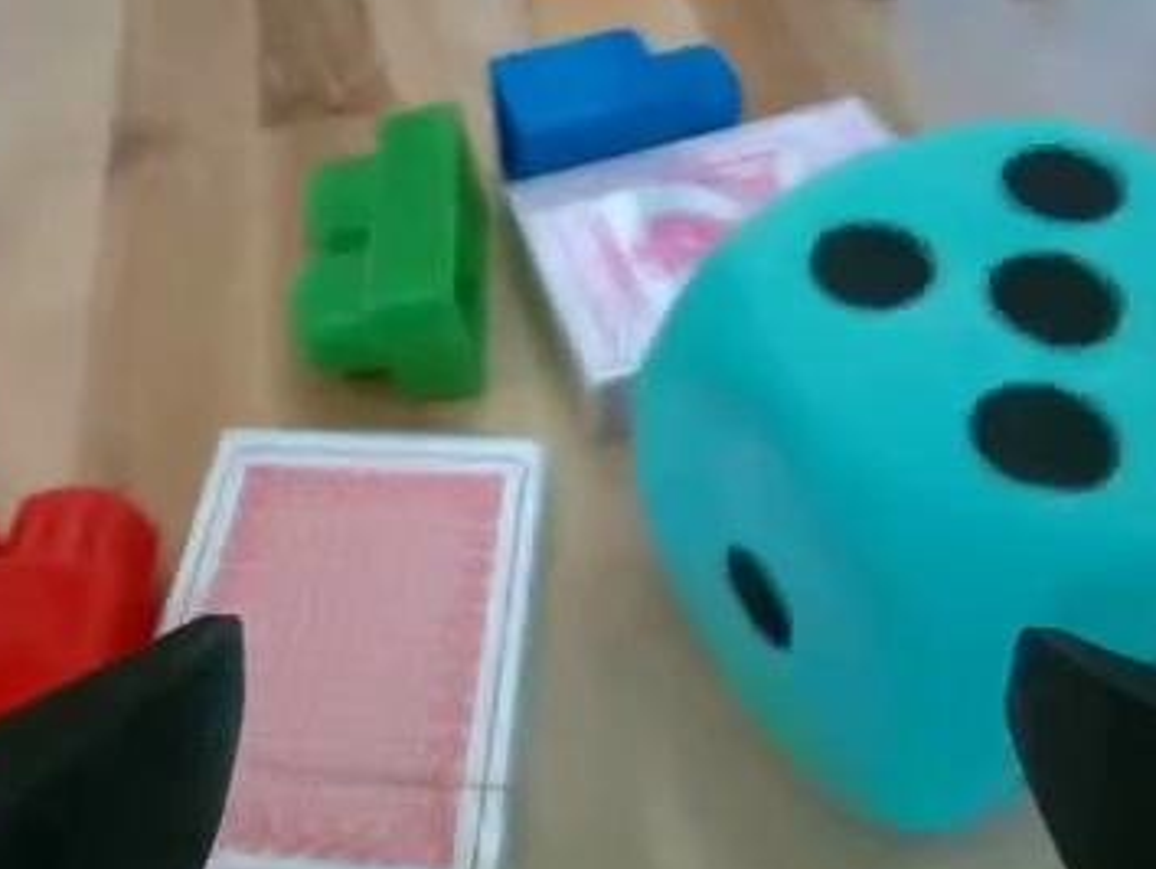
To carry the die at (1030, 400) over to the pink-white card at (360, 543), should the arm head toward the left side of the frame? yes
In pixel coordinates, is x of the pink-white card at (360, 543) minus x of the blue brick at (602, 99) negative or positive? negative
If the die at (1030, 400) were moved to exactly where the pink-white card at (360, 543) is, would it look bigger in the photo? no
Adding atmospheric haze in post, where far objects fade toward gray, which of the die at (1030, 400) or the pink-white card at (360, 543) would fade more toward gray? the pink-white card
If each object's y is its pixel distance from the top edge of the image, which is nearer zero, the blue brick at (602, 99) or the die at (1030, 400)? the blue brick
